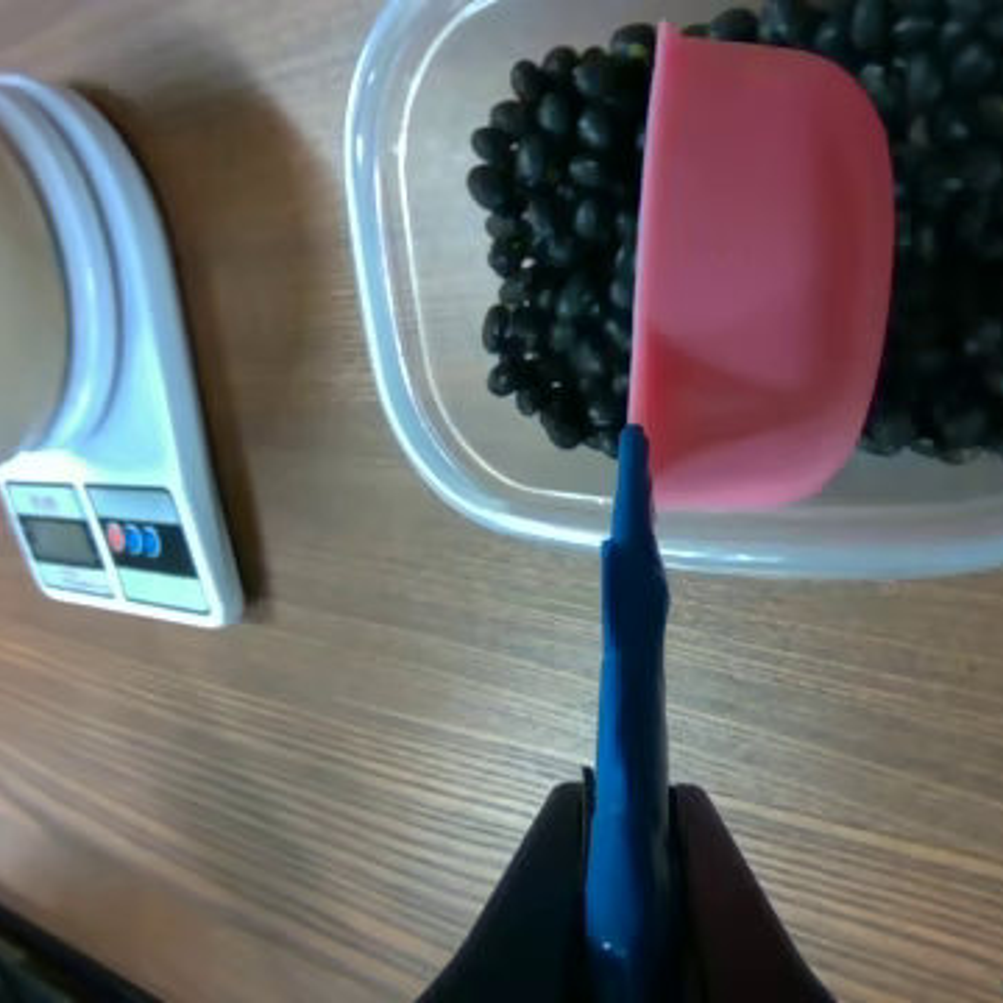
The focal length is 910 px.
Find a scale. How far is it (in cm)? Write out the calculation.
Pixel: (107, 488)
Opposite edges: (20, 76), (135, 613)
Apparent span = √((135 - 20)² + (613 - 76)²) = 549 px
Real span ≈ 21.7 cm
Depth = focal length × real span / apparent span = 910 × 21.7 / 549 = 36.0 cm
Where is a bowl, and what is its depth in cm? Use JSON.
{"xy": [912, 516], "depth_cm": 14.9}
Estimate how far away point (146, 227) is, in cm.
32.9
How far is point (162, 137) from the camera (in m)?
0.336
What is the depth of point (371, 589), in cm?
33.3
